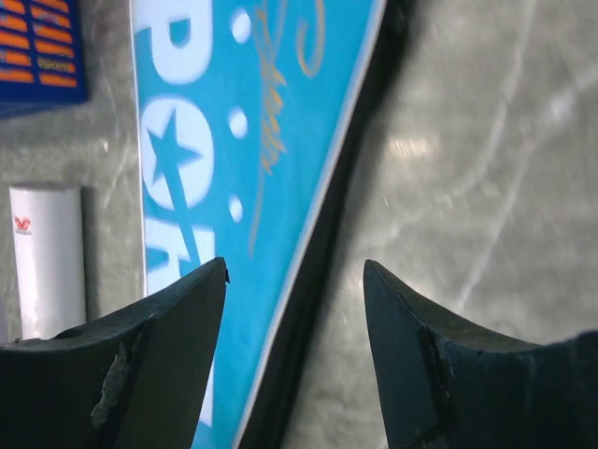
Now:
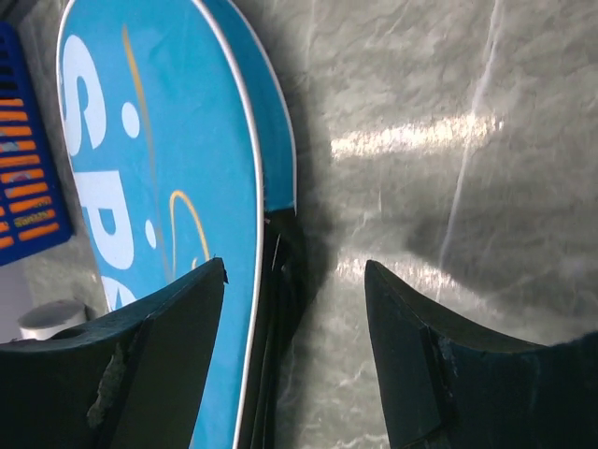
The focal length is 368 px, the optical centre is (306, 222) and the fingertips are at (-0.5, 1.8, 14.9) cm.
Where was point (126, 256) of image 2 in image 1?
[197, 67]
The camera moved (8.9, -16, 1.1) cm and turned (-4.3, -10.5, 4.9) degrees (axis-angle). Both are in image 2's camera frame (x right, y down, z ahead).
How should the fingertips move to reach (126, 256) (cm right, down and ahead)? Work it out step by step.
Same point in image 1: (197, 67)
Lens distortion: small
Corrected for the turn = (197, 67) rotated by (4.3, 10.5, -4.9) degrees = (251, 47)
Disparity in y = 47 - 256 = -209 px
Pixels from centre = 47 - 222 = -175 px
Depth = (focal length * move down - pixels from centre * move ahead) / disparity = (368 * (-16) - (-175) * 1.1) / (-209) = (-5888 - (-192.5)) / (-209) = -5695.5 / (-209) = 27.3 cm
Right of the camera = (x - centre x) * depth / focal length = (126 - 306) * 27.3 / 368 = -13.4 cm
Down from the camera = (y - centre y) * depth / focal length = (256 - 222) * 27.3 / 368 = 2.5 cm
Offset = (right, down, depth) - fingertips = (-13.4, 2.5, 27.3) - (-0.5, 1.8, 14.9) = (-12.9, 0.7, 12.4) cm
Between the fingers? no
